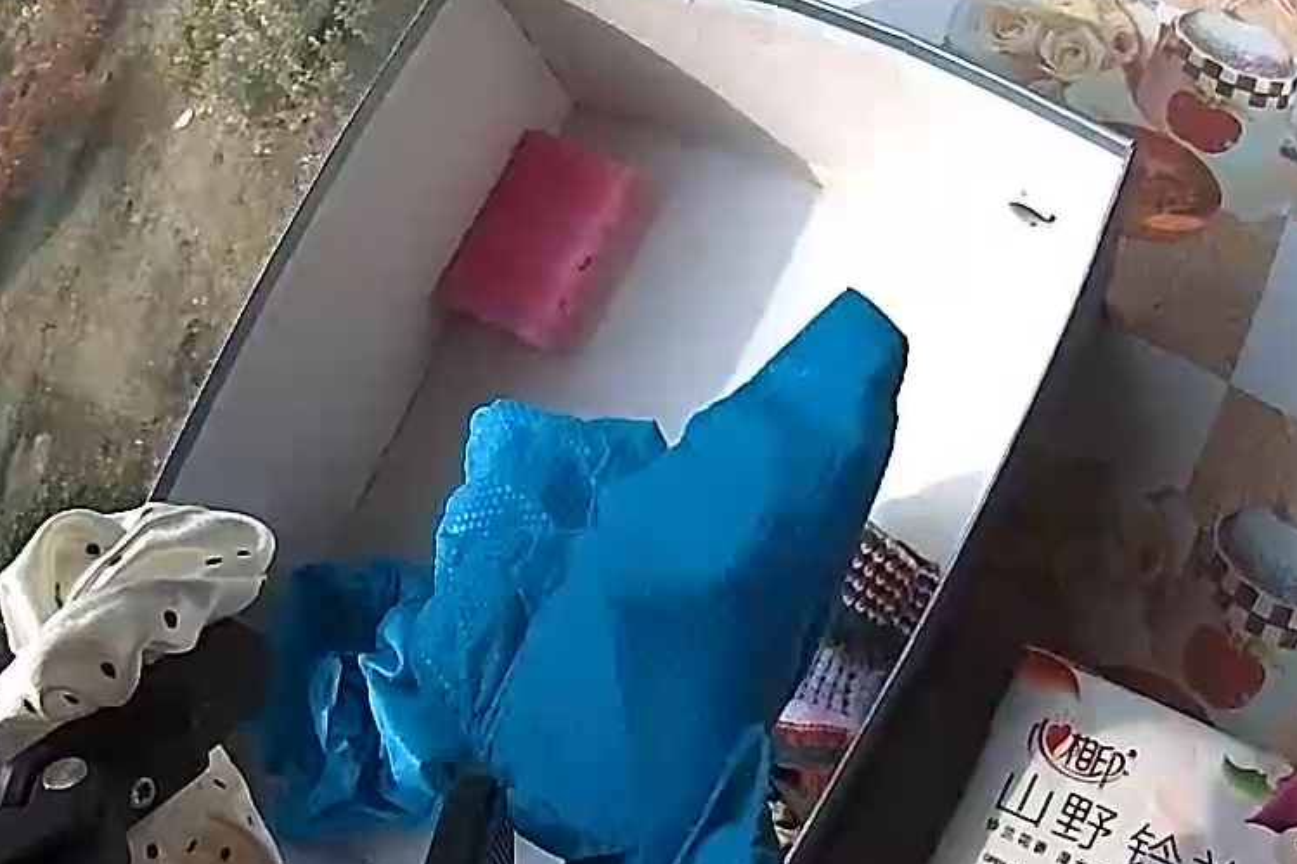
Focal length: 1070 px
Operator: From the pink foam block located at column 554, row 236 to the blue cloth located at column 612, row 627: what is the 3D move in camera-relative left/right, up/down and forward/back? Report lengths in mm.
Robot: right 18 mm; down 108 mm; back 238 mm
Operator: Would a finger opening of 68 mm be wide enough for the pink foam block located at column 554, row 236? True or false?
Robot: true
